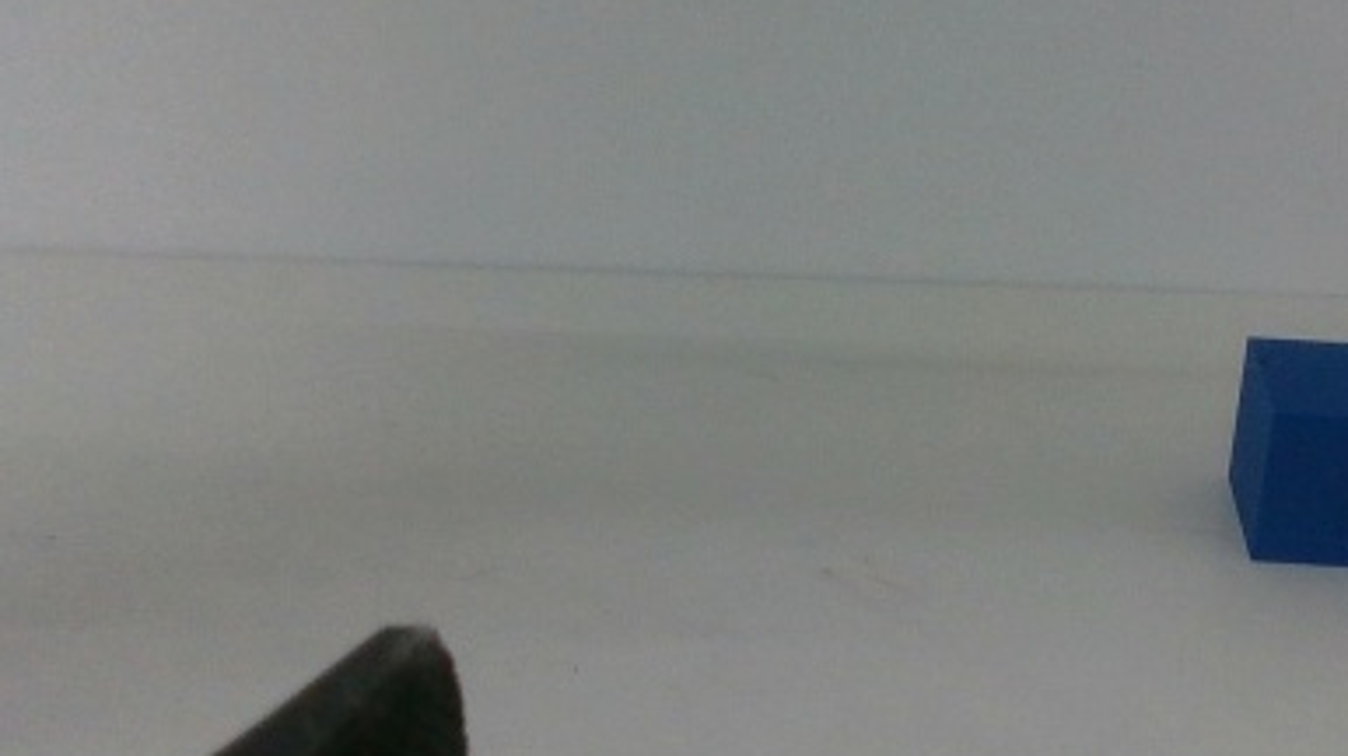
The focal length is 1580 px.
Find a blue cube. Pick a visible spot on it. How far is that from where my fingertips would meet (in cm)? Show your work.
Where the fingertips would meet: at (942, 746), depth ≈ 11.9 cm
Blue cube: at (1339, 421), depth ≈ 46.4 cm
Ahead = object depth − fingertip depth = 46.4 − 11.9 = 34.5 cm
Right of the fingertips ≈ 13.7 cm
Down from the fingertips ≈ -0.2 cm
Total distance = √(ahead² + right² + down²) = √(34.5² + 13.7² + (-0.2)²) = 37.1 cm
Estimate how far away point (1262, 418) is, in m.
0.480
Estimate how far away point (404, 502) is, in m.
0.500
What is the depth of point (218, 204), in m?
0.683
